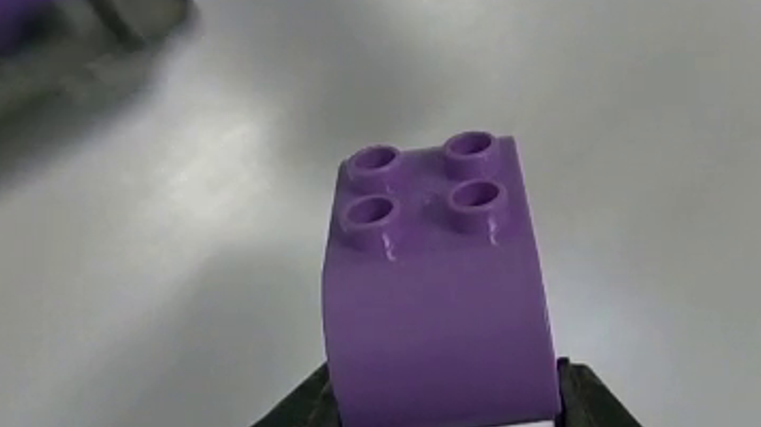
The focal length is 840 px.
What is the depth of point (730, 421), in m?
0.354
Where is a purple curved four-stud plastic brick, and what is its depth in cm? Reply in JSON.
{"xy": [432, 285], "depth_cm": 11.8}
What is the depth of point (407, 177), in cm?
13.5
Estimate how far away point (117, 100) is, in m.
0.256
